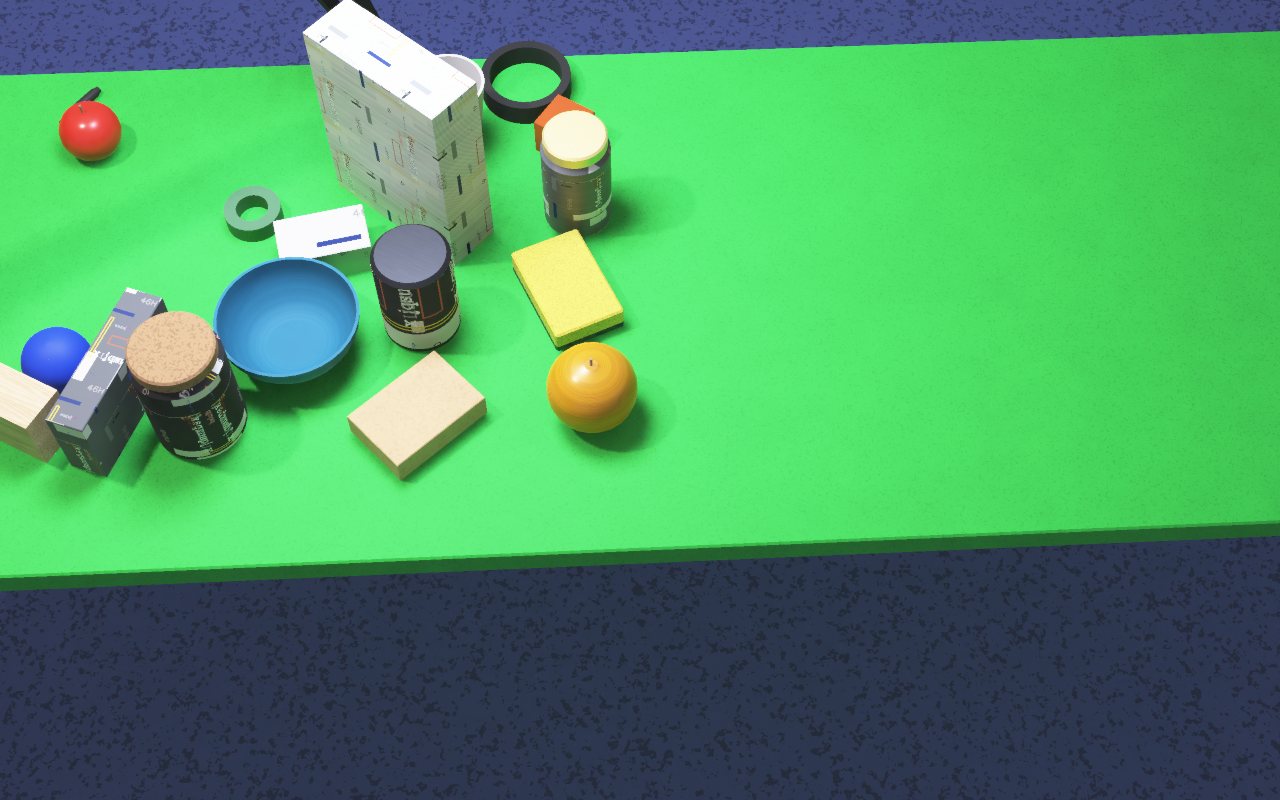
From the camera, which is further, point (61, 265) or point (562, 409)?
point (61, 265)

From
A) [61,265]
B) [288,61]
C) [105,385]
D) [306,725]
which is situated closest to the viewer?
[105,385]

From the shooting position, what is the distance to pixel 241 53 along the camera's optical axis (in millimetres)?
2704

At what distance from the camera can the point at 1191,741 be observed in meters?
2.100

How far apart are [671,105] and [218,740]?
0.988 meters

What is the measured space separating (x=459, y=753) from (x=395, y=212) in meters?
0.765

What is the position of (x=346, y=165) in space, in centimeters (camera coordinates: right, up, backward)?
(-29.0, 23.2, -165.3)

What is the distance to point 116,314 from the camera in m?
1.515

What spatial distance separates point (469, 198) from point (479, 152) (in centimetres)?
5.3

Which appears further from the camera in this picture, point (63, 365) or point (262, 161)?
point (262, 161)

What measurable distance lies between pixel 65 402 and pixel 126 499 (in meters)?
0.106

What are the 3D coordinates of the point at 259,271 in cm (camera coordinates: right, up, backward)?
(-36.1, 12.2, -158.7)

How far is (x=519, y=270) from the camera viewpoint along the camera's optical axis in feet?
5.296

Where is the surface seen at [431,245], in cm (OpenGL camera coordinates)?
(-19.0, 14.1, -152.3)

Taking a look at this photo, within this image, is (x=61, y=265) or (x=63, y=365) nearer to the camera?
(x=63, y=365)

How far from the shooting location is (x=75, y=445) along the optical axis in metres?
1.483

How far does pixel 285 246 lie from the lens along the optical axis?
1.610m

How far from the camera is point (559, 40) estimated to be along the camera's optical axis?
2721mm

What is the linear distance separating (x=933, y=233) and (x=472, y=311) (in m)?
0.465

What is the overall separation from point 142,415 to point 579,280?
1.403 ft

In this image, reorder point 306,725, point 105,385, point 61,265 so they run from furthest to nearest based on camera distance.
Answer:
point 306,725 → point 61,265 → point 105,385

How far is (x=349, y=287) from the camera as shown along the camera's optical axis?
1.572 metres

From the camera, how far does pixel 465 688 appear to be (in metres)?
2.135
